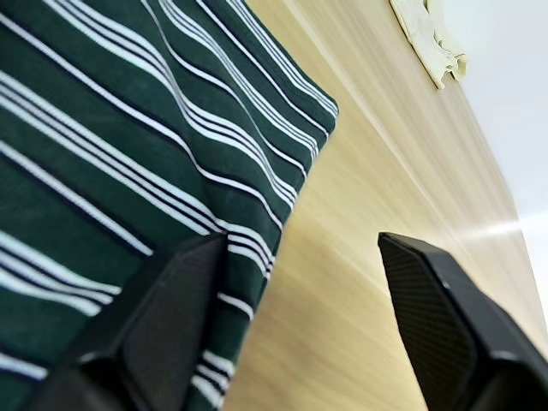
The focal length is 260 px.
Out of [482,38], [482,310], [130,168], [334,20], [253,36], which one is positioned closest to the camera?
[482,310]

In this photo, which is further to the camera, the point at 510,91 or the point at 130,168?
the point at 510,91

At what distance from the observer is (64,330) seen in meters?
0.07

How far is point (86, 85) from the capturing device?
0.08 m

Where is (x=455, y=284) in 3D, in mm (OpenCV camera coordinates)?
(41, 15, 61)

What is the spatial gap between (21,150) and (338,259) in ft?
0.44

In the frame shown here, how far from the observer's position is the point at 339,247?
0.487 ft

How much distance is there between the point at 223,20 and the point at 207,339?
15.1cm

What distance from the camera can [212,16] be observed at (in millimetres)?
130

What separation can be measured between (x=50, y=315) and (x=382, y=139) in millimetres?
241

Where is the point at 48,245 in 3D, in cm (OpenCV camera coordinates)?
(-6.1, 0.6, 6.8)

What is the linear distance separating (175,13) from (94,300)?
120 mm

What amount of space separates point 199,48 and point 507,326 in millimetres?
143

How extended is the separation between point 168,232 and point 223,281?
0.03 m

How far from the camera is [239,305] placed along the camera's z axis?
0.296ft

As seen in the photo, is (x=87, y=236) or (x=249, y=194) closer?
(x=87, y=236)

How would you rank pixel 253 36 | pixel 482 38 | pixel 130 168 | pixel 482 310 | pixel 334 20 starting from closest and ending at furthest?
1. pixel 482 310
2. pixel 130 168
3. pixel 253 36
4. pixel 334 20
5. pixel 482 38

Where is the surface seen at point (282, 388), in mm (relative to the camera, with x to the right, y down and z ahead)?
(1, 65, 101)

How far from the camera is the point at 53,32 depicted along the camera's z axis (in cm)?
7.6

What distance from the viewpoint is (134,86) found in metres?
0.09

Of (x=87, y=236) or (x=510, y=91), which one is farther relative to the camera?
(x=510, y=91)

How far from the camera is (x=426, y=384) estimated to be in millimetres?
68

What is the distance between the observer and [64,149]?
0.248 feet
